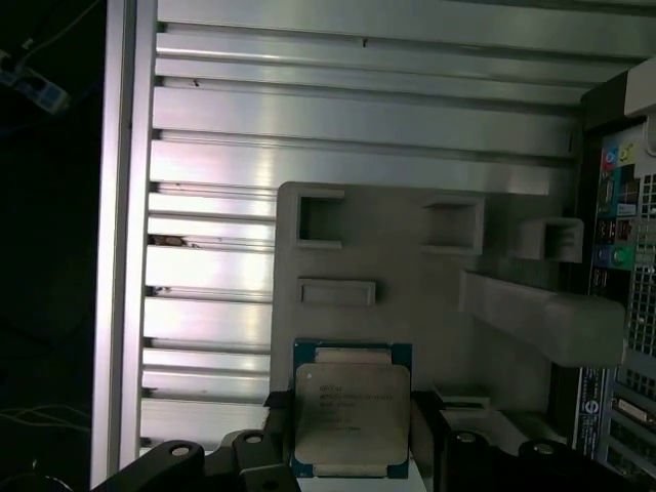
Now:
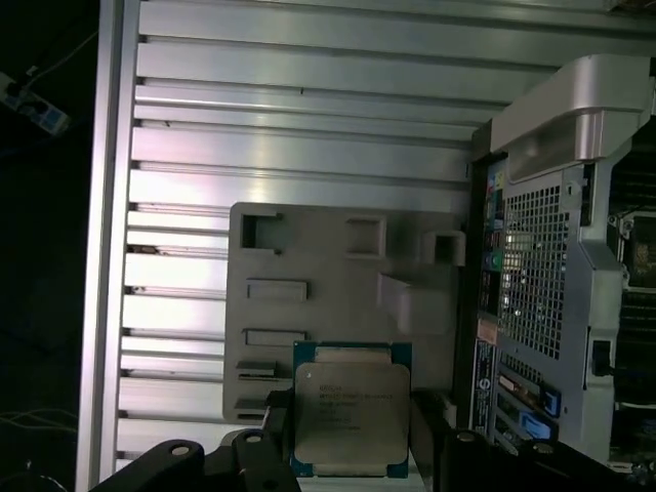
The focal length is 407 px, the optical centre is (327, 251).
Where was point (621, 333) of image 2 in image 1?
out of view
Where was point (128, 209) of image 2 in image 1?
[149, 190]
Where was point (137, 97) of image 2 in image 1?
[159, 49]
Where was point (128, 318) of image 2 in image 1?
[150, 325]
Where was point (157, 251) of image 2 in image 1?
[184, 243]
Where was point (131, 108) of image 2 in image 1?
[151, 62]
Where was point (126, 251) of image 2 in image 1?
[147, 243]
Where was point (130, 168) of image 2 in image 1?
[151, 138]
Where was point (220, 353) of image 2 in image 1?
[265, 368]
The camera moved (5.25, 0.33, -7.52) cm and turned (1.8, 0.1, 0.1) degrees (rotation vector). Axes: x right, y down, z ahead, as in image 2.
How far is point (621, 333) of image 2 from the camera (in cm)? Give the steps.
In image 1: out of view, so can't triangulate
Depth by eye: about 37.7 cm
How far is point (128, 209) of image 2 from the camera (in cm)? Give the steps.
In image 1: (149, 190)
Lens distortion: small
Without the rotation = (149, 190) rotated by (-1.8, -0.1, -0.1) degrees = (149, 203)
Shift in x = 149 - 128 = 21 px
Pixels from centre = 149 - 327 = -178 px
Depth = (focal length * move right - pixels from centre * move ahead) / shift = (407 * 5.25 - (-178) * (-7.52)) / 21 = (2136.75 - 1338.56) / 21 = 798.19 / 21 = 38.0 cm
